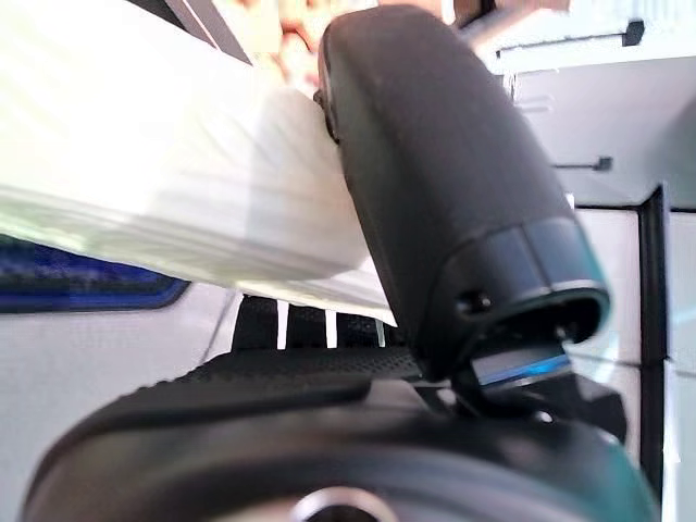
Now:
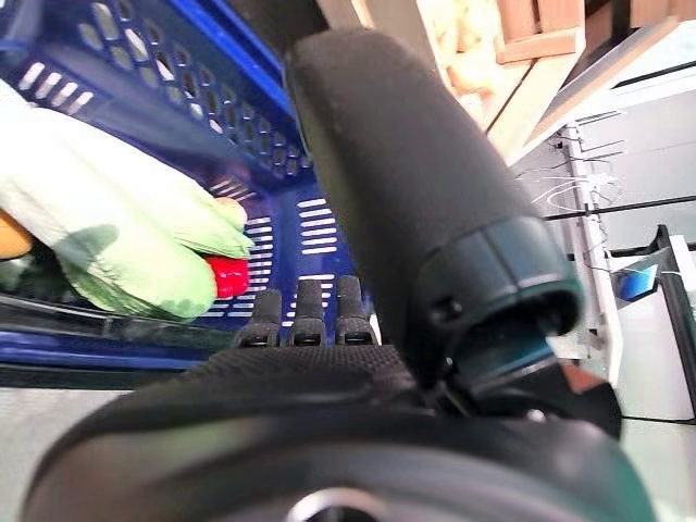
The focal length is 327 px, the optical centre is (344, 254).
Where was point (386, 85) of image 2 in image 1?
moved
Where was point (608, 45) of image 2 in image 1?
[474, 22]
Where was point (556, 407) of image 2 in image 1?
on the gripper
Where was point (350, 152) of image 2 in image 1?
on the gripper
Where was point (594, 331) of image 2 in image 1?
hidden
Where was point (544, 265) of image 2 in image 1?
on the gripper
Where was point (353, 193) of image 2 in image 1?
on the gripper
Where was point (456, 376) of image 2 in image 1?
on the gripper
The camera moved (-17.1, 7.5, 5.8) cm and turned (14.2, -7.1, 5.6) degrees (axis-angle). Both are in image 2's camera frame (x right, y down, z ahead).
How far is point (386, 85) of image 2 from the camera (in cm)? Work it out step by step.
Same point in image 1: it moved, so can't triangulate
Depth by eye: about 6.5 cm
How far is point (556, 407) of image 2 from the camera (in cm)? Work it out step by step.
Same point in image 1: it moves with the camera, so can't triangulate
Depth by eye: about 5.5 cm
